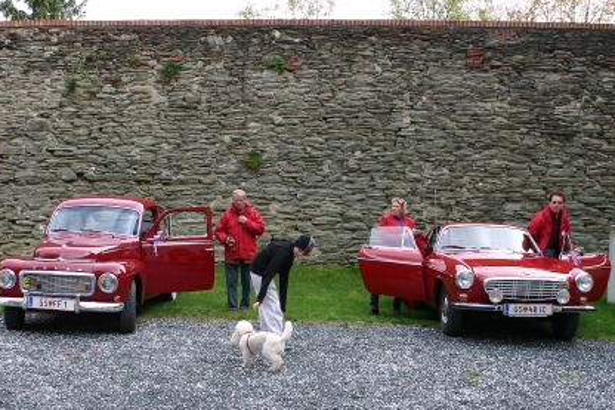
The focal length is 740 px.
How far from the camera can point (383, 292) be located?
9568 mm

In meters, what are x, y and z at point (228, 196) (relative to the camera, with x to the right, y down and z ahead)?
(-1.50, -0.17, 13.91)

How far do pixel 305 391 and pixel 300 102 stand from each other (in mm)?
8648

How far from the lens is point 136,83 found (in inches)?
546

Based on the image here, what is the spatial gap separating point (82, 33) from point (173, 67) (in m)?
1.87

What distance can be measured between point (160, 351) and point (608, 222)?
9.77 meters

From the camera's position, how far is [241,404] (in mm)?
5600

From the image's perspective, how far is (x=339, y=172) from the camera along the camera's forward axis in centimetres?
1400

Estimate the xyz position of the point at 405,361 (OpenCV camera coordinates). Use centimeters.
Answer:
(96, 153, 724)

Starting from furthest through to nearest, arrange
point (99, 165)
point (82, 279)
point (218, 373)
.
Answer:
1. point (99, 165)
2. point (82, 279)
3. point (218, 373)

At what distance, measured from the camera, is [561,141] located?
14.1 metres

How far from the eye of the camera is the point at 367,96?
14.0 meters

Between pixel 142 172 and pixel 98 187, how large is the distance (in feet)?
2.91

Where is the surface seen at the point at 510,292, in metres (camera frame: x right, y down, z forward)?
(2.18, 0.95, 8.10)

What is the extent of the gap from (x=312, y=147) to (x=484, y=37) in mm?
3719

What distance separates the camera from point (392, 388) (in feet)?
20.5

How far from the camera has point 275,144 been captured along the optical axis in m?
14.0

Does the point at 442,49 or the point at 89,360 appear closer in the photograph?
the point at 89,360

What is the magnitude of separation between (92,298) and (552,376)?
475 cm

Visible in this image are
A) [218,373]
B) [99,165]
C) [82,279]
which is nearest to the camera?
[218,373]

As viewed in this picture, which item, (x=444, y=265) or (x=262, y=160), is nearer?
(x=444, y=265)

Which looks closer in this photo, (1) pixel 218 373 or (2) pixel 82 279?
(1) pixel 218 373

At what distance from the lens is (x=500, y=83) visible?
46.1ft
